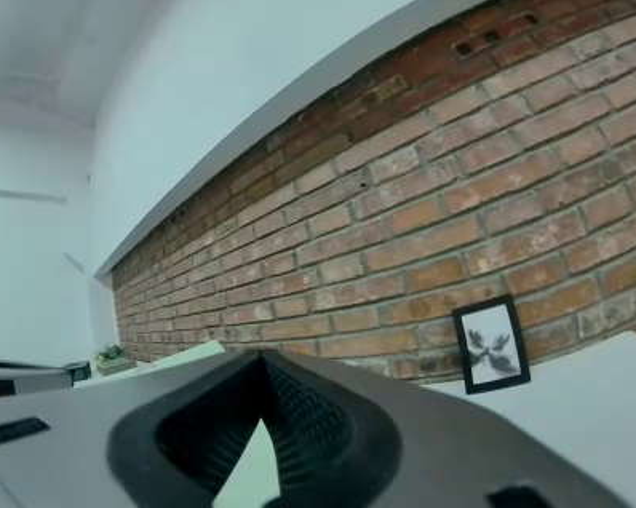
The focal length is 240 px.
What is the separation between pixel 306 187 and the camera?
60.6cm

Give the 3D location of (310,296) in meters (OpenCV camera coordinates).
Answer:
(-0.016, 0.106, 0.603)

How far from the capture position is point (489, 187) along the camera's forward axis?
0.412 m

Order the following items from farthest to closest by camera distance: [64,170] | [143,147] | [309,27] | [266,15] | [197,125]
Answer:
[64,170] → [143,147] → [197,125] → [266,15] → [309,27]

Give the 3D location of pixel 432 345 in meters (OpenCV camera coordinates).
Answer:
(0.230, 0.182, 0.466)

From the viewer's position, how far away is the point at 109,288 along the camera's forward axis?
1.471 m

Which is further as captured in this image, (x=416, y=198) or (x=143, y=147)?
(x=143, y=147)

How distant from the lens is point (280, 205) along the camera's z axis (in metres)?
0.646

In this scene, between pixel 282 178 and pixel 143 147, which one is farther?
pixel 143 147

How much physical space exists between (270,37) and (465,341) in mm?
796

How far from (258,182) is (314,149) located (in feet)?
0.667

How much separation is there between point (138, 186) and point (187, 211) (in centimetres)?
29.5

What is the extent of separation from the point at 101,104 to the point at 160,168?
6.728 feet

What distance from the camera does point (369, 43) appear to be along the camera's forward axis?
0.402 m

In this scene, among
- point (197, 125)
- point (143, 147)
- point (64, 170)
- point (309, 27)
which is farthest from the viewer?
point (64, 170)

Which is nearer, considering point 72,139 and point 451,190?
point 451,190

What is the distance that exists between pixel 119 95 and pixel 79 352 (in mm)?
2005

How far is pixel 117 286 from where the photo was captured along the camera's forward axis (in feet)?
4.612

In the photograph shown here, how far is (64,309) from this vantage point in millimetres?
1184

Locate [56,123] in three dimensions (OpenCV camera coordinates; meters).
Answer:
(-2.431, -1.232, 1.261)

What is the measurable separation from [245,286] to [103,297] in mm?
1607

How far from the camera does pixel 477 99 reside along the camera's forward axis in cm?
40.4

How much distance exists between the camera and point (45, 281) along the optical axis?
1.098 m
